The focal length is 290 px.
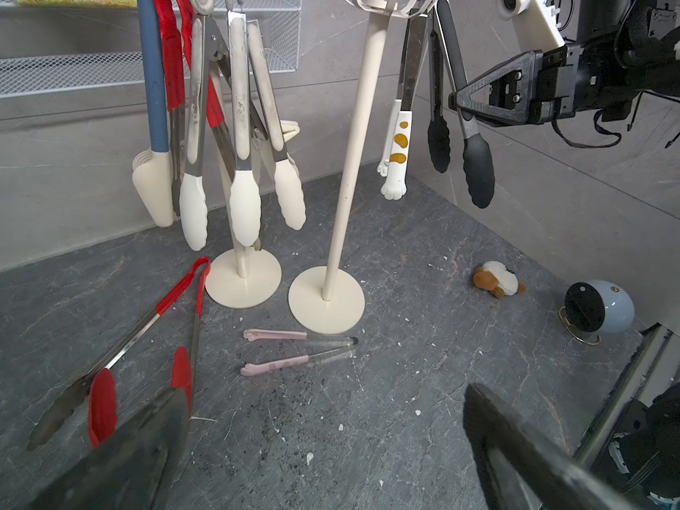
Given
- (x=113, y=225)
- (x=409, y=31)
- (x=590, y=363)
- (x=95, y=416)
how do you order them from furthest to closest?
(x=113, y=225) > (x=590, y=363) > (x=95, y=416) > (x=409, y=31)

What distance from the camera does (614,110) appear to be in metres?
0.328

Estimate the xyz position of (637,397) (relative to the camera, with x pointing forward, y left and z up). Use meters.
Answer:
(0.483, -0.463, -0.208)

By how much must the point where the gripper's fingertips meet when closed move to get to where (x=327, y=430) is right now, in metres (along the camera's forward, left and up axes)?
(0.290, 0.013, -0.171)

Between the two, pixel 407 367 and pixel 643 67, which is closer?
pixel 643 67

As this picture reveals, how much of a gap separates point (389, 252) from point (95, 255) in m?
0.584

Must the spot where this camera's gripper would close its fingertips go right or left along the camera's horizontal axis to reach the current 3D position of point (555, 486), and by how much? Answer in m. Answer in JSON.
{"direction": "right", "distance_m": 0.051}

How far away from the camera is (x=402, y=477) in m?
0.367

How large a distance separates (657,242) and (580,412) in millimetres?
344

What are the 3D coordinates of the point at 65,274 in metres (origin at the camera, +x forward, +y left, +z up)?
(0.483, 0.491, -0.032)

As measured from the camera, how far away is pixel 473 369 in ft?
1.562

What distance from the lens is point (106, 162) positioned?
0.492 metres

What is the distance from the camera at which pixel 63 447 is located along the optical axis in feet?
1.089

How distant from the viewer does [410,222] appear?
71.6cm

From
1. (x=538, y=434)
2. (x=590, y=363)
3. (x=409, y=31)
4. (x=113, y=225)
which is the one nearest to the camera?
(x=538, y=434)

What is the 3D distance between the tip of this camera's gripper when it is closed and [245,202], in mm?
267

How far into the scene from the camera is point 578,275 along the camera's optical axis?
0.674 metres

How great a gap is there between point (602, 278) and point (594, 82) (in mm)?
487

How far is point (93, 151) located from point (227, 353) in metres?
0.407

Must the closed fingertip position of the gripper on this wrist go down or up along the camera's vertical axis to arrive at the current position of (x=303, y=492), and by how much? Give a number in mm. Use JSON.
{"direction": "down", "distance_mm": 213}

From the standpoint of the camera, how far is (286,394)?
16.10 inches

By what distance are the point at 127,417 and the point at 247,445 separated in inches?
6.29

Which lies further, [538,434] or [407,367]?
[407,367]

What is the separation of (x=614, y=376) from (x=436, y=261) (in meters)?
0.326

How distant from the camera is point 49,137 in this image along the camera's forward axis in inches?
16.77

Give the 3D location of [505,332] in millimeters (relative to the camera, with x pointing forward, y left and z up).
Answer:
(533, -294, -128)

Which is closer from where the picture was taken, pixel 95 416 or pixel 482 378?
pixel 95 416
